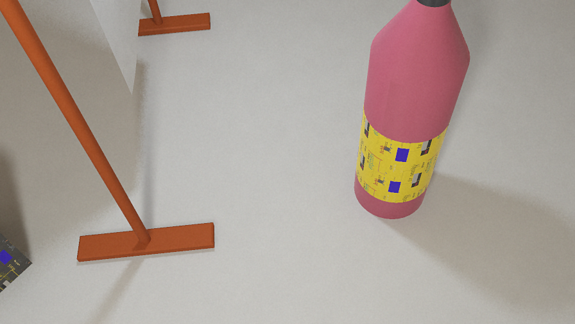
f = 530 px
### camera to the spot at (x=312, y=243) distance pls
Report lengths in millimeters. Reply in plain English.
631mm from the camera.

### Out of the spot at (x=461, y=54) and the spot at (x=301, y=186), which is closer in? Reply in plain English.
Should be the spot at (x=461, y=54).

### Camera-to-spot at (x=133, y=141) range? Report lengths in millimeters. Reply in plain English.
About 728mm.

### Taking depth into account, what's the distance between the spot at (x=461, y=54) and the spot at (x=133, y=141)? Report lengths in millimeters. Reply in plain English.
They're about 456mm apart.

